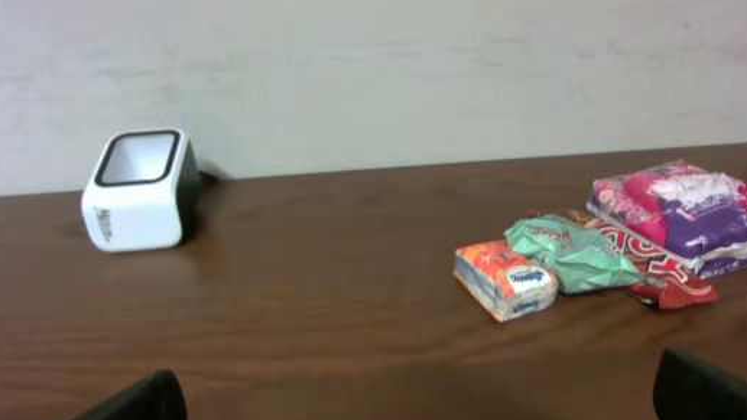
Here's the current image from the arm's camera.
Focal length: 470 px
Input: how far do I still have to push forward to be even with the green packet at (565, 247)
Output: about 26.6 centimeters
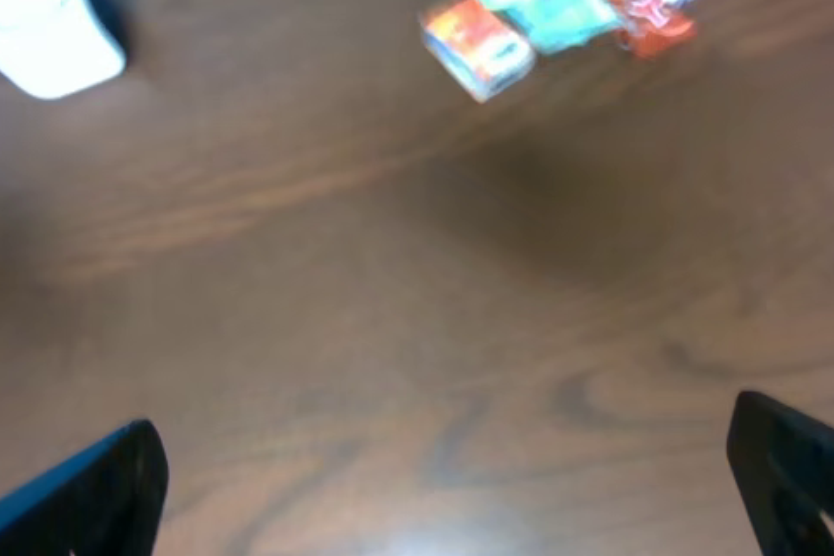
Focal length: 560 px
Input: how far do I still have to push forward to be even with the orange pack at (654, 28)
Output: about 36.5 centimeters
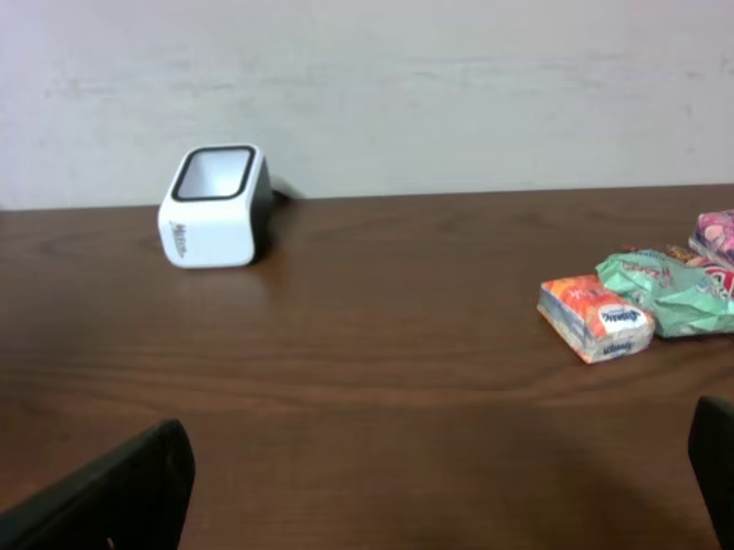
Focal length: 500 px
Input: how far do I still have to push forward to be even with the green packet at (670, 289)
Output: about 24.4 centimeters
